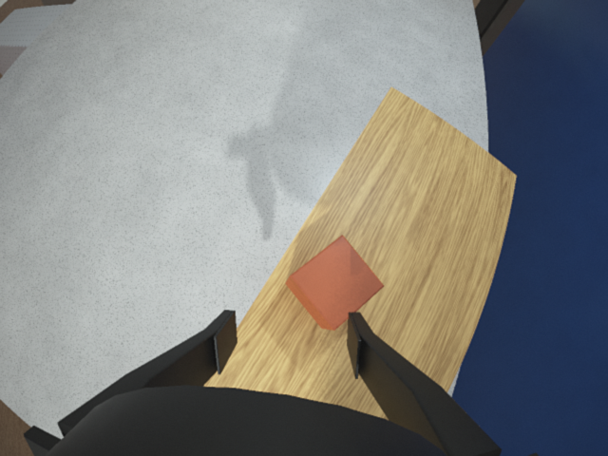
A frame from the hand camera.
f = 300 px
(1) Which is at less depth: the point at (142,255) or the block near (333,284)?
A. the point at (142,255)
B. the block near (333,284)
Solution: B
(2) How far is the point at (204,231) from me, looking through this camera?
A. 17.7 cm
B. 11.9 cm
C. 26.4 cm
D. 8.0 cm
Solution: C
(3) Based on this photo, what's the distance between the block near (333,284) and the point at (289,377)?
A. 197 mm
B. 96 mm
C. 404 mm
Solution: B
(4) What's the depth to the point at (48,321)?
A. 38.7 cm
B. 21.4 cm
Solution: B
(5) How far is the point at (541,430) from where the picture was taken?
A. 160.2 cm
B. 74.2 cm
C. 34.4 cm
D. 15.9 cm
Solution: C
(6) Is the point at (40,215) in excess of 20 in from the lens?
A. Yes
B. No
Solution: B
